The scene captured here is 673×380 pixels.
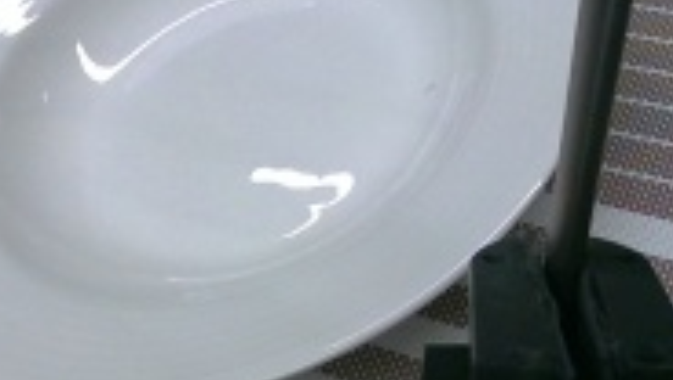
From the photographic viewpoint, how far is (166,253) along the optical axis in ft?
0.746

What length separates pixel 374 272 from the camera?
17.7 centimetres

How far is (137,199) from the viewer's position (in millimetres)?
244

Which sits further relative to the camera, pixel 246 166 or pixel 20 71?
pixel 20 71

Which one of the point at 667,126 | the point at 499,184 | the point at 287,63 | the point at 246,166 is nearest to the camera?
the point at 499,184

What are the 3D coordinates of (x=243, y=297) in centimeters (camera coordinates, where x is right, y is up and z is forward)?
(-2.1, -2.5, 19.1)

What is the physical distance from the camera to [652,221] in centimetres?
19.7

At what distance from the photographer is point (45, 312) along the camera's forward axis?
203 mm

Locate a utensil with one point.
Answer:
[605,31]

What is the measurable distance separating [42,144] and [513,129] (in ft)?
0.486

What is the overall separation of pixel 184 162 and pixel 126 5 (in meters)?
0.070

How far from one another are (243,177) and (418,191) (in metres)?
0.063

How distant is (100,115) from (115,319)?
9.3 cm

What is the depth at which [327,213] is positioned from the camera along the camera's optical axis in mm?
220

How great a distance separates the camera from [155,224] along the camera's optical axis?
0.776 ft

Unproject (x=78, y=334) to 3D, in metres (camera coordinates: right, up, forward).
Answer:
(-0.058, -0.034, 0.194)

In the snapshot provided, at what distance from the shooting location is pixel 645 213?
199 mm

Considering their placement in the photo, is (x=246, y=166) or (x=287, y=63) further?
(x=287, y=63)
